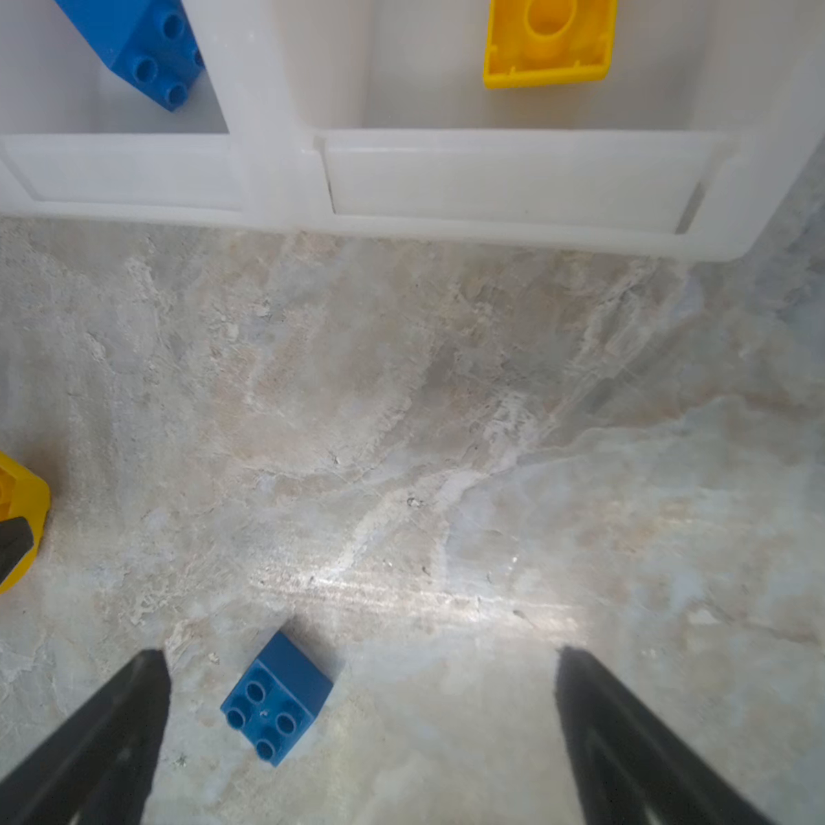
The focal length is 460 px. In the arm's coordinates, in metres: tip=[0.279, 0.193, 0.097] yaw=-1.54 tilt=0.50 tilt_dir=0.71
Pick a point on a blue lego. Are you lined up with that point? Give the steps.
Blue lego: at (276, 700)
Spot straight below the gripper: (432, 534)
Offset right in the picture ≈ -0.058 m
Offset up in the picture ≈ -0.063 m
Picture right, in the arm's axes = (cos(yaw), sin(yaw)) = (cos(-1.54), sin(-1.54)) = (0.031, -1.000)
Picture up, in the arm's axes = (-sin(yaw), cos(yaw)) = (1.000, 0.031)
Move = offset right × picture right + offset up × picture up = -0.058 × (0.031, -1.000) + (-0.063) × (1.000, 0.031) = (-0.065, 0.056) m
Goal = tip + move = (0.279, 0.193) + (-0.065, 0.056) = (0.214, 0.249) m
Length of the move = √((-0.065)² + 0.056²) = 0.086 m
Lined up (within 0.02 m)? 0.086 ≥ 0.02, so no
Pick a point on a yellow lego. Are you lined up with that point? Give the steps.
Yellow lego: at (551, 38)
Spot straight below the gripper: (432, 534)
Offset right in the picture ≈ 0.036 m
Offset up in the picture ≈ 0.140 m
Picture right, in the arm's axes = (cos(yaw), sin(yaw)) = (cos(-1.54), sin(-1.54)) = (0.031, -1.000)
Picture up, in the arm's axes = (-sin(yaw), cos(yaw)) = (1.000, 0.031)
Move = offset right × picture right + offset up × picture up = 0.036 × (0.031, -1.000) + 0.140 × (1.000, 0.031) = (0.141, -0.032) m
Goal = tip + move = (0.279, 0.193) + (0.141, -0.032) = (0.420, 0.161) m
Length of the move = √(0.141² + (-0.032)²) = 0.145 m
Lined up (within 0.02 m)? 0.145 ≥ 0.02, so no
